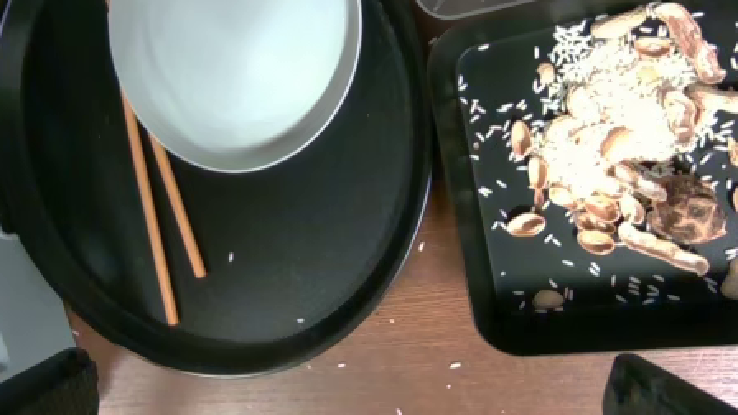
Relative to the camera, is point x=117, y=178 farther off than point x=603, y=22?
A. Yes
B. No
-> A
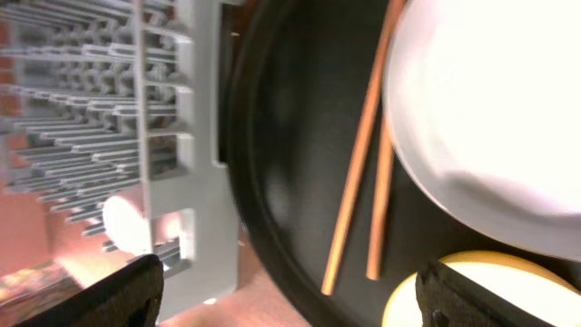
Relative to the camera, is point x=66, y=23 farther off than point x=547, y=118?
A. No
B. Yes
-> B
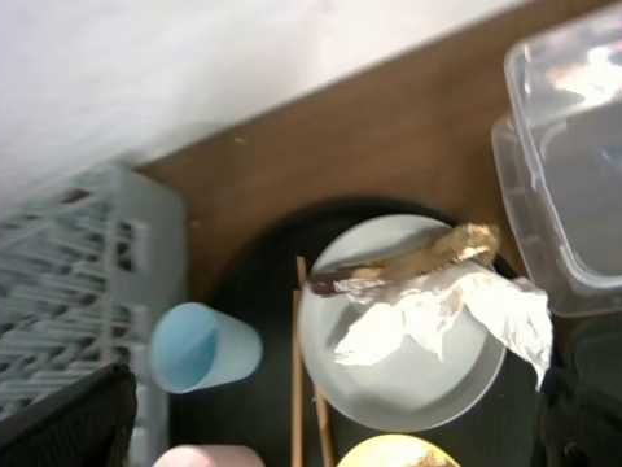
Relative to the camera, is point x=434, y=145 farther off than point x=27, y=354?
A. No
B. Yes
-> A
